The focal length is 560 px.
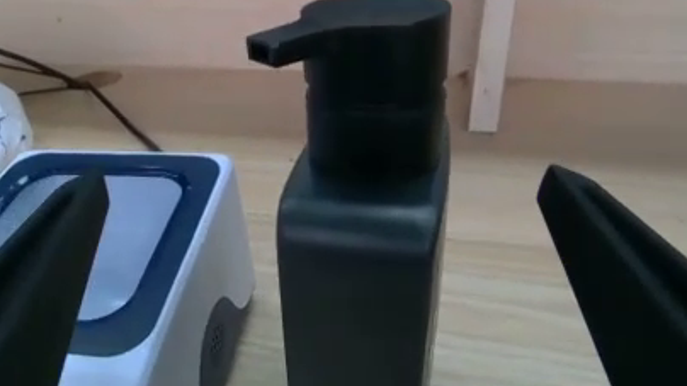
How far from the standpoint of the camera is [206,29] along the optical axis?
0.48 m

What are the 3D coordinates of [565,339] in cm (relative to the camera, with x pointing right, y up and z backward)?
(8.3, -5.6, -21.9)

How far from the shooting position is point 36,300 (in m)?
0.08

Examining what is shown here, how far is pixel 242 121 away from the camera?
401 mm

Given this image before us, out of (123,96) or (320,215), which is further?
(123,96)

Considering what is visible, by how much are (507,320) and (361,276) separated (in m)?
0.14

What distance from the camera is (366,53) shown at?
104 millimetres

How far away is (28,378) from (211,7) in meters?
0.44

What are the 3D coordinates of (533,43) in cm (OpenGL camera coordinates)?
(14.1, 11.3, -44.2)

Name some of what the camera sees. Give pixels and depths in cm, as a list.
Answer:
- white barcode scanner [140,383]: 12.9 cm
- black pump bottle [361,244]: 11.1 cm

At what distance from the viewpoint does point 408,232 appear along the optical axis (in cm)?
11.0

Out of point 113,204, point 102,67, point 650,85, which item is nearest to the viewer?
point 113,204

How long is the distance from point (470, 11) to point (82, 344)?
379 millimetres

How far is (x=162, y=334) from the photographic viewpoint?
0.461ft

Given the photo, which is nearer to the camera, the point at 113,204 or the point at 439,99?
the point at 439,99

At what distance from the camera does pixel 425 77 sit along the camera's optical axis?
0.356 ft

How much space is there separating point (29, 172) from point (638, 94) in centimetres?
38.9

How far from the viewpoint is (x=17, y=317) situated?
0.07 metres
